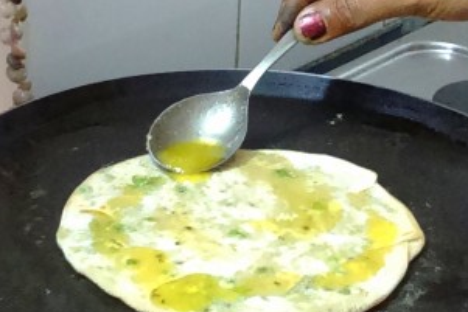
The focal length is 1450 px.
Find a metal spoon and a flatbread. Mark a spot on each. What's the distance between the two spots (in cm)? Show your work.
Metal spoon: at (227, 110), depth ≈ 74.1 cm
Flatbread: at (241, 241), depth ≈ 66.7 cm
Gap across the image ≈ 6.6 cm
Depth gap = 74.1 − 66.7 = 7.4 cm
Total distance = √(gap across the image² + depth gap²) = √(6.6² + 7.4²) = 9.9 cm
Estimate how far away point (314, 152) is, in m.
0.75
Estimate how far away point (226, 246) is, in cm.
66.3
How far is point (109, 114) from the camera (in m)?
0.76
